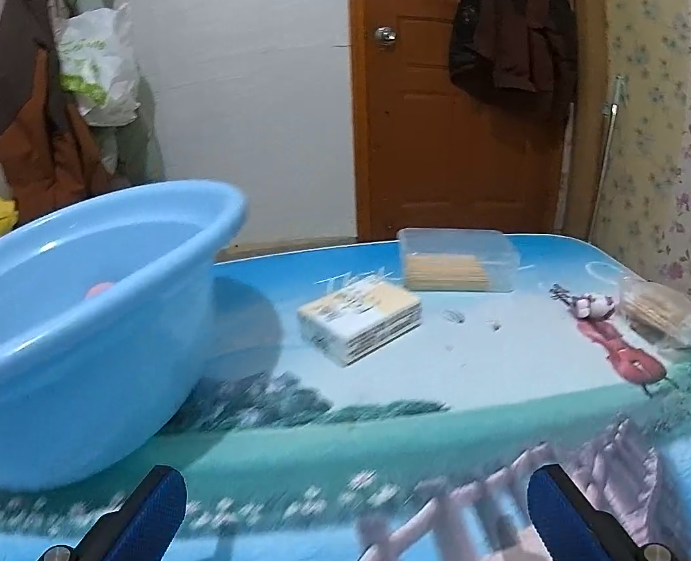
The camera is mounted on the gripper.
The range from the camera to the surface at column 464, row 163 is 155.4 centimetres.
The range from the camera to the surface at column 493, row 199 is 163.2 centimetres.
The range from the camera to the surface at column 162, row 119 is 136.2 centimetres.
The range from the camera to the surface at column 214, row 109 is 137.9 centimetres.
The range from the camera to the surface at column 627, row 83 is 113.9 centimetres.
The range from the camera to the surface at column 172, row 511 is 8.9 centimetres.
